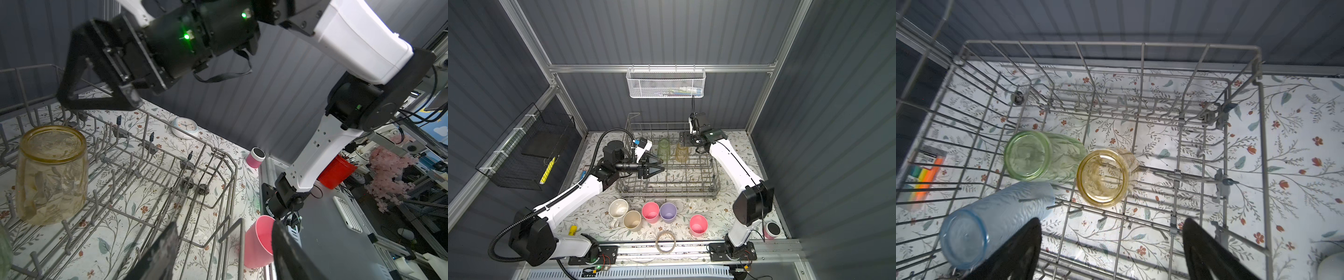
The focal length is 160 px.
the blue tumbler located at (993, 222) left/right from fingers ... left: 14.6 centimetres
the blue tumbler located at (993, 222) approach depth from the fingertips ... 6.9 centimetres
